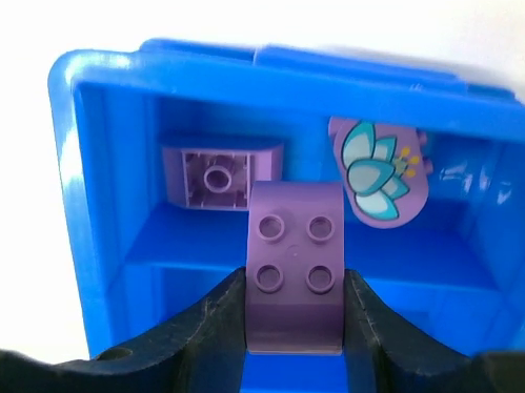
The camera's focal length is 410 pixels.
> Are the gripper and the blue tray located at (83, 186) aligned to within 4 centimeters?
no
> The blue tray located at (83, 186) — how far ahead of the fingertips along the approach axis?
1.6 centimeters
> The gripper tips — how far from the purple brick located at (295, 281)?
1.5 centimeters
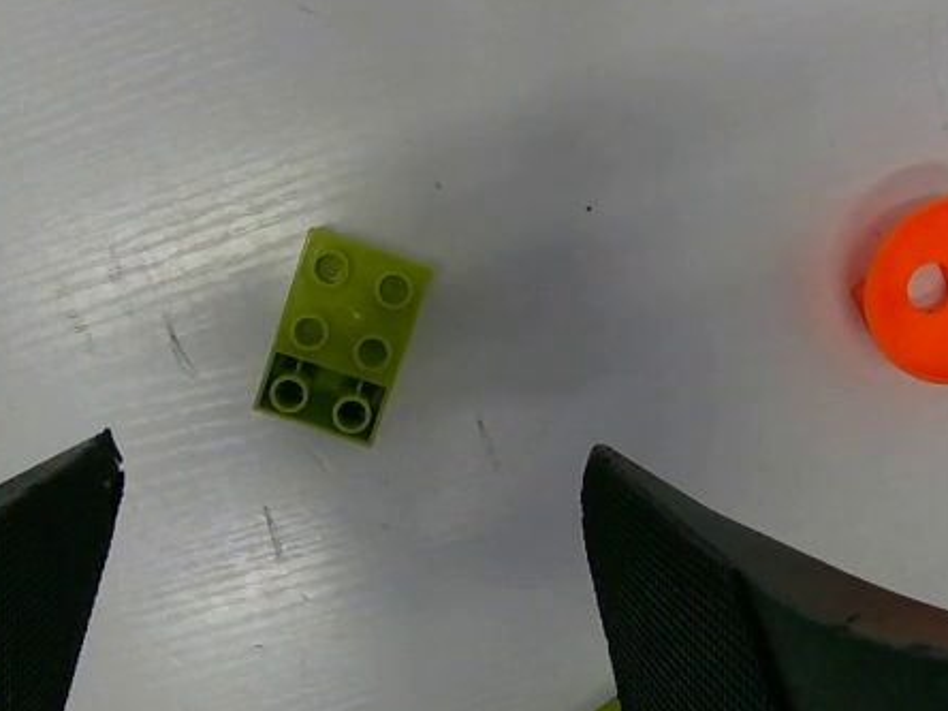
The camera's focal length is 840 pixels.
> The lime-green brick located at (344, 338) — how far ahead of the fingertips along the approach axis?
5.3 centimeters
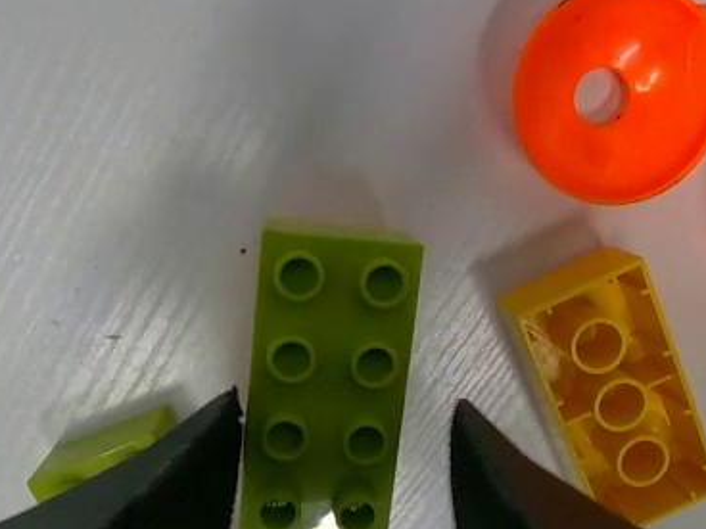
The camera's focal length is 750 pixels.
> The yellow brick located at (624, 382) — how far ahead of the fingertips along the approach axis?
1.9 centimeters
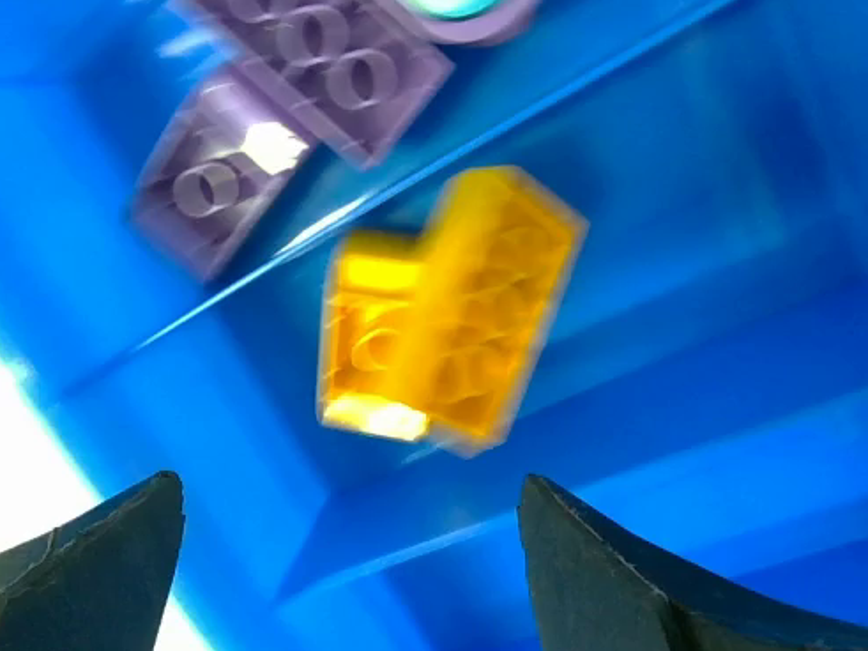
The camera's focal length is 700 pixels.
> The purple bricks located at (297, 91) — how far ahead of the fingertips along the approach axis?
9.6 centimeters
